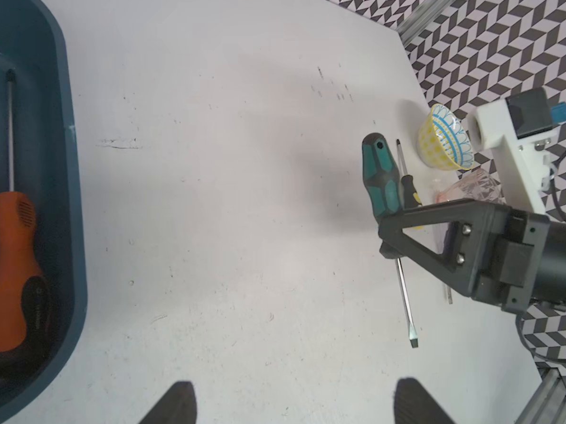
Compared with the jaws, is the screwdriver at (17,288) on the left or the right?
[A] right
[B] left
B
